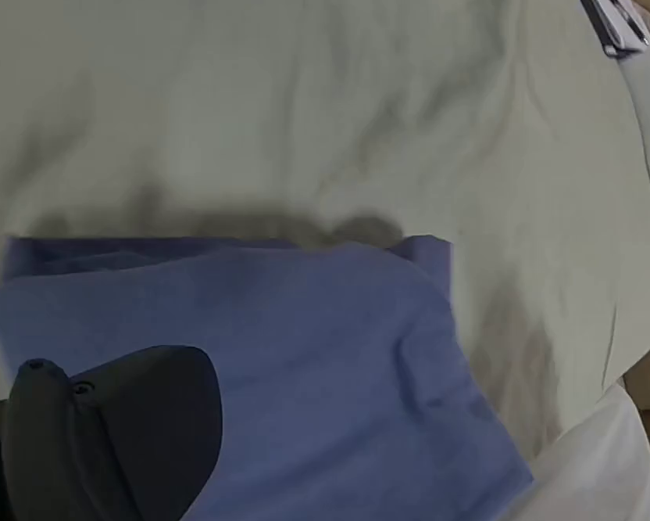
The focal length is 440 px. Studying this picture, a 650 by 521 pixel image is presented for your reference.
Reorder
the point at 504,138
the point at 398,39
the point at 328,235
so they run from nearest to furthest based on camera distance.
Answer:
the point at 328,235, the point at 398,39, the point at 504,138

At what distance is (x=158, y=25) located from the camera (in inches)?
8.40

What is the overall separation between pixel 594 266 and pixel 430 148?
0.738 ft

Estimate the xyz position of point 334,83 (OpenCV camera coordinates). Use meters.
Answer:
(0.003, -0.109, 0.263)

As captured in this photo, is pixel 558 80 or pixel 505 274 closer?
pixel 505 274

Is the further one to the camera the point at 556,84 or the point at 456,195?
the point at 556,84

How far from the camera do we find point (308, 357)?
20.2 centimetres

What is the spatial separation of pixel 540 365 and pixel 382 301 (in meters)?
0.19

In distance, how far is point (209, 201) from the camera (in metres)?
0.22

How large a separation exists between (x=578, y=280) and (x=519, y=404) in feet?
0.46

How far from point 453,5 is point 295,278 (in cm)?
28.8

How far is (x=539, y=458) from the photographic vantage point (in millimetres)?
313

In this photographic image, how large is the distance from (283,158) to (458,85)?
16.6 cm

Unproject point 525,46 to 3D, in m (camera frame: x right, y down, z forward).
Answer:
(0.195, -0.211, 0.372)

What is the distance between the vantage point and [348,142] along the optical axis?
264 millimetres

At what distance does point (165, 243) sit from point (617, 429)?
38.6 centimetres

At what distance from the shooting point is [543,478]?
0.31 m

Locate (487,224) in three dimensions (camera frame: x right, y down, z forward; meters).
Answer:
(0.119, -0.025, 0.312)

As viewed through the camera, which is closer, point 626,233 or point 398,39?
point 398,39

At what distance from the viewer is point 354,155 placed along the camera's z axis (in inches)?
10.45

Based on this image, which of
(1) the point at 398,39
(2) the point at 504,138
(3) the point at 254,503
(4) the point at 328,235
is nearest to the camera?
(3) the point at 254,503

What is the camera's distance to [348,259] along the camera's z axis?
0.21 metres

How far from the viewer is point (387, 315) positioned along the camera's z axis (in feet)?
0.71
